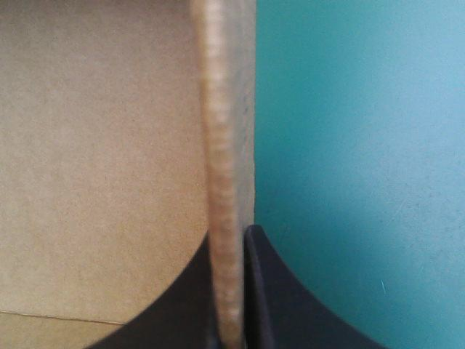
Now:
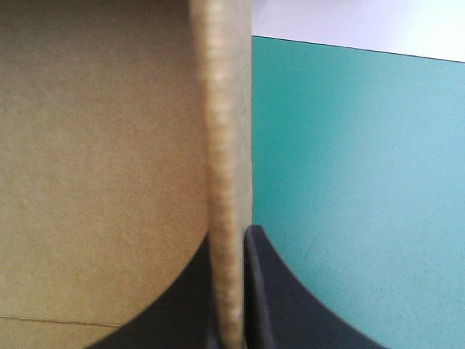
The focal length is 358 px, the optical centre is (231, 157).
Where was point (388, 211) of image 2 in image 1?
[383, 137]
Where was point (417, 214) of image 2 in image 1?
[416, 135]
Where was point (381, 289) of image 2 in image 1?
[379, 224]
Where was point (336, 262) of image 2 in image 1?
[329, 201]
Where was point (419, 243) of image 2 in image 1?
[420, 168]
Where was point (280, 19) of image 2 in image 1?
out of view
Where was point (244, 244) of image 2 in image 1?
on the gripper
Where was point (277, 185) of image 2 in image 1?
[264, 128]
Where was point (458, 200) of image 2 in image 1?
[463, 112]
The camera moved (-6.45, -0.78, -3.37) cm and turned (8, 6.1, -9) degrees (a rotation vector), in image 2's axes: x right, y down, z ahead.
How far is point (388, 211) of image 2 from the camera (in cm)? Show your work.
Same point in image 1: (383, 137)
Lens distortion: small
Without the rotation = (383, 137) rotated by (-8, -6.1, 9) degrees = (338, 207)
Parallax in x = 338 - 388 = -50 px
Pixels from centre = 338 - 231 = 107 px
Depth = (focal length × move right - pixels from centre × move ahead) / parallax = (358 × (-6.45) - 107 × (-3.37)) / (-50) = (-2309.1 - (-360.59)) / (-50) = -1948.51 / (-50) = 39.0 cm
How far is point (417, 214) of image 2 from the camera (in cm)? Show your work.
Same point in image 1: (416, 135)
Lens distortion: small
Without the rotation = (416, 135) rotated by (-8, -6.1, 9) degrees = (368, 210)
Parallax in x = 368 - 417 = -49 px
Pixels from centre = 368 - 231 = 137 px
Depth = (focal length × move right - pixels from centre × move ahead) / parallax = (358 × (-6.45) - 137 × (-3.37)) / (-49) = (-2309.1 - (-461.69)) / (-49) = -1847.41 / (-49) = 37.7 cm
